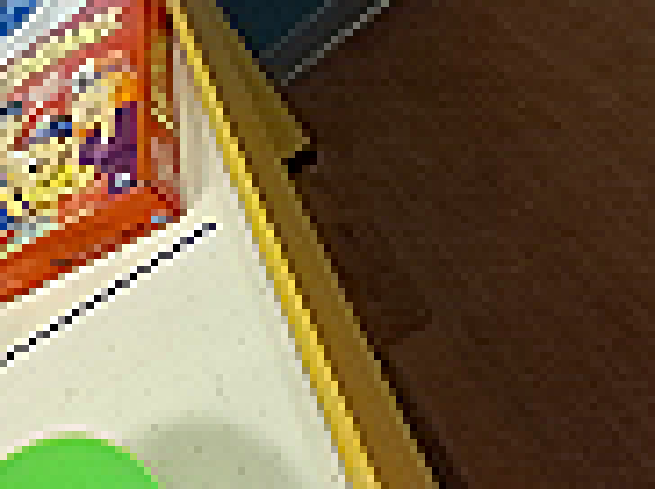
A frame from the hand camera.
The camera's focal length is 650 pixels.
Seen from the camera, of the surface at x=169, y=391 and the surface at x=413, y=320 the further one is the surface at x=413, y=320.
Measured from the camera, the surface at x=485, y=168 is 122.4 centimeters away.
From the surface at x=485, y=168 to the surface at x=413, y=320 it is 30.6 centimeters.
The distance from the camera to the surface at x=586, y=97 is 119.2 centimeters.
